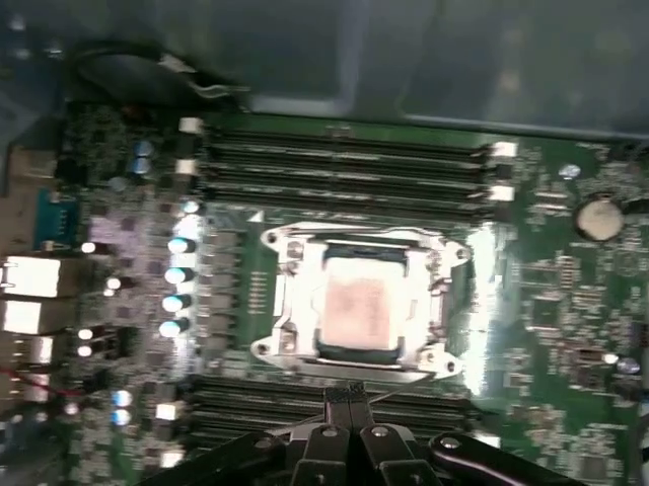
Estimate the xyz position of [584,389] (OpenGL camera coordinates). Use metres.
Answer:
(0.130, -0.071, -0.198)

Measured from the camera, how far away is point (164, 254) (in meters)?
0.203

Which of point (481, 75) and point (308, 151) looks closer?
point (481, 75)

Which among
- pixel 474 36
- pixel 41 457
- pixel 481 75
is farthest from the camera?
pixel 41 457

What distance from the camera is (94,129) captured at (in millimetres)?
207

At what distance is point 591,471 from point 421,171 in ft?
0.560

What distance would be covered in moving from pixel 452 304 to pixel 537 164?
0.083 m

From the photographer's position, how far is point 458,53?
136 millimetres

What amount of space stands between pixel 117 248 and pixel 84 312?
0.036m

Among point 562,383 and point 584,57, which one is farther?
point 562,383

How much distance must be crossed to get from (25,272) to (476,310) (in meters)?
0.209

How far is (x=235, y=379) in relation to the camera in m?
0.199

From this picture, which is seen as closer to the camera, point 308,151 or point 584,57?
point 584,57

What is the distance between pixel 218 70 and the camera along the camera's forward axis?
16.8 centimetres

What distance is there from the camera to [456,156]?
19.9 centimetres

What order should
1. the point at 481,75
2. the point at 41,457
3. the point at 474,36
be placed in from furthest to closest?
the point at 41,457
the point at 481,75
the point at 474,36

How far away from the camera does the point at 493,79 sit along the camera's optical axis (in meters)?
0.153

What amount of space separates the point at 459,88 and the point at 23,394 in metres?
0.240

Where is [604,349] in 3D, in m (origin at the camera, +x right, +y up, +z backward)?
(0.140, -0.051, -0.197)

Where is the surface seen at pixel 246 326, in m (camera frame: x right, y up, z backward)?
(-0.038, -0.040, -0.201)

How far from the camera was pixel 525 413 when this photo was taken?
0.649 ft

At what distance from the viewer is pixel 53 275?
0.576 feet

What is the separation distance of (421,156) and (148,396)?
7.19 inches
